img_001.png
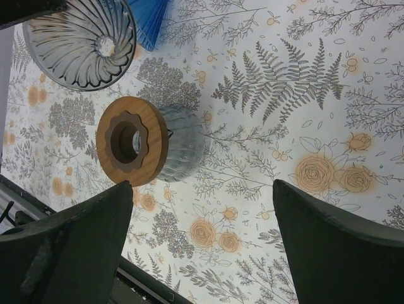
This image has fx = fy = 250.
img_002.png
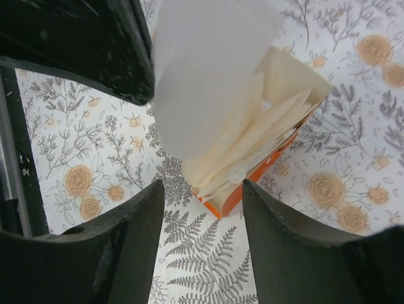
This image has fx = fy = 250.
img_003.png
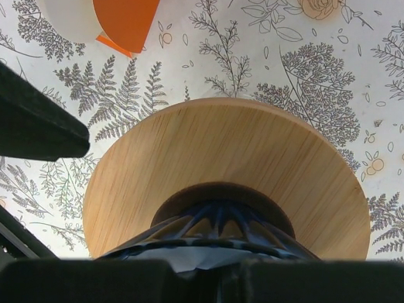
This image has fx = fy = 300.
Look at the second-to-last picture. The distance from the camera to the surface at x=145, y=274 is 104 mm.
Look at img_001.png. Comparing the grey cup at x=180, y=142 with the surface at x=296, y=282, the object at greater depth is the grey cup at x=180, y=142.
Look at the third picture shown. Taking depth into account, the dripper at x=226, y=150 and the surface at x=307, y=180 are 33 mm apart.
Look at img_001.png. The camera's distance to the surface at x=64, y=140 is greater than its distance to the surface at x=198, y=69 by 159 mm.
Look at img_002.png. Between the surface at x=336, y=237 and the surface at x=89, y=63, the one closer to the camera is the surface at x=336, y=237.
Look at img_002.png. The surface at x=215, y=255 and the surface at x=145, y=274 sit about 192 mm from each other.
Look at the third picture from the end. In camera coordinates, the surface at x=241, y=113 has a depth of 319 mm.
